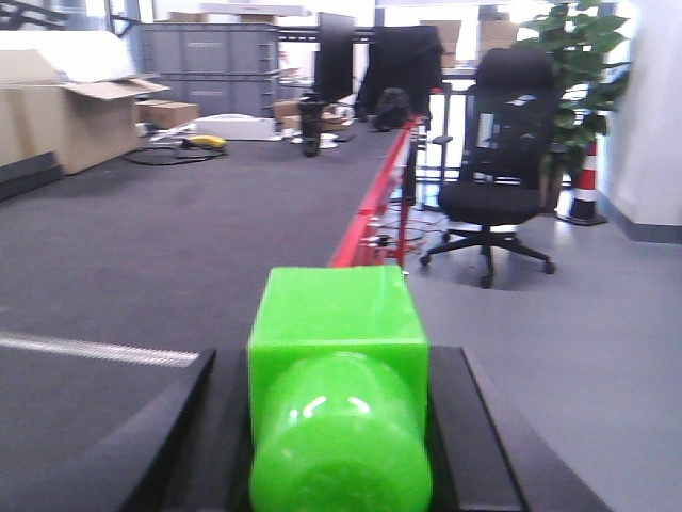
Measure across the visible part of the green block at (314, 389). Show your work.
Actual span ≈ 3.2 cm
Opposite edges: (249, 390), (427, 388)
Span in the image = √((427 - 249)² + (390 - 388)²) = 178 px
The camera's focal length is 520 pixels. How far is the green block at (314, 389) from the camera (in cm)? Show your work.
Depth = focal length × actual span / span in the image = 520 × 3.2 / 178 = 9.3 cm
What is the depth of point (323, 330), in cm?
9.6
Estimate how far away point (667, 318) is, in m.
2.13
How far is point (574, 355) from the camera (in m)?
1.89
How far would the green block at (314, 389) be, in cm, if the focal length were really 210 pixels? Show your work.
Depth = focal length × actual span / span in the image = 210 × 3.2 / 178 = 3.8 cm
